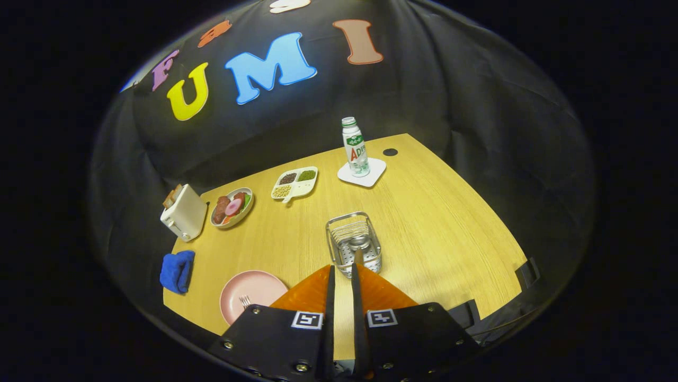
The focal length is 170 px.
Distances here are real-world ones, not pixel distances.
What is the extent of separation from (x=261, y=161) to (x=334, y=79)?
52.6 centimetres

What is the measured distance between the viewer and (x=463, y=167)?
62.1cm

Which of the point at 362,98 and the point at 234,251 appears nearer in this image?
the point at 234,251

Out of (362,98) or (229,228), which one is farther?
(362,98)

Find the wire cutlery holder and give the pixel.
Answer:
[354,243]

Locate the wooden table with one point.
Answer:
(450,228)

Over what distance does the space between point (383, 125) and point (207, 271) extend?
35.37 inches

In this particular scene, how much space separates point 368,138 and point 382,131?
0.073m

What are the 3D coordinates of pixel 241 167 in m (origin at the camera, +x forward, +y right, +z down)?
(0.751, -0.506, -0.175)

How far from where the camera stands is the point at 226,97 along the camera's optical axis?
19.55 inches

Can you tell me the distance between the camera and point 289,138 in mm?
688

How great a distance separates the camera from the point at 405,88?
553 mm

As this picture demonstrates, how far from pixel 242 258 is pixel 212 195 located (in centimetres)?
56.5

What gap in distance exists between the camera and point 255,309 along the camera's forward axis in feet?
0.201

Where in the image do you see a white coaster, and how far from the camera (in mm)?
[367, 180], 488 mm

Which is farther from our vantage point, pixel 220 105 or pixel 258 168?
pixel 258 168

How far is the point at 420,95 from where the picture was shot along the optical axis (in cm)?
56.4

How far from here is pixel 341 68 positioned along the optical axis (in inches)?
19.30

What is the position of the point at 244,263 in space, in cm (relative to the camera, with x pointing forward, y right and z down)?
(35.8, -24.9, 19.1)

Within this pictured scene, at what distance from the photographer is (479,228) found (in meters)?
0.256
